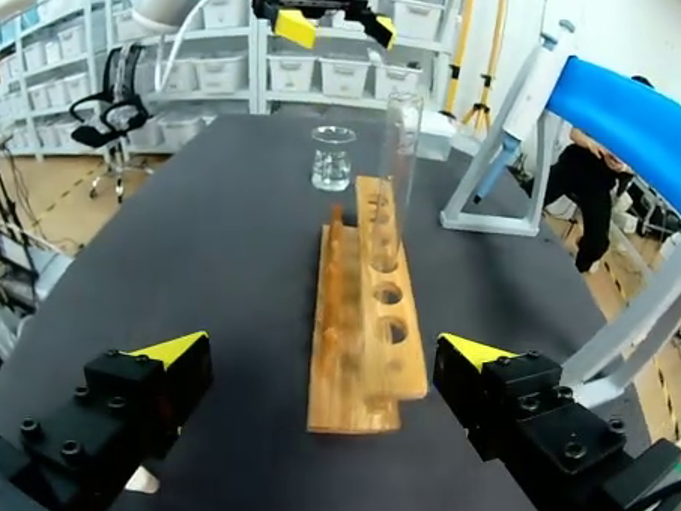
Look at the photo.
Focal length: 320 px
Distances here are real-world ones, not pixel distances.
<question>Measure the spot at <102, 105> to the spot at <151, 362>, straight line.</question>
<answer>2.672m</answer>
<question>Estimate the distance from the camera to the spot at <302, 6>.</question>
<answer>0.251m</answer>
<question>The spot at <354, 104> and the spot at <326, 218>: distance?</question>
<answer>1.593m</answer>
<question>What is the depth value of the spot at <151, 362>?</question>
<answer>0.070m</answer>
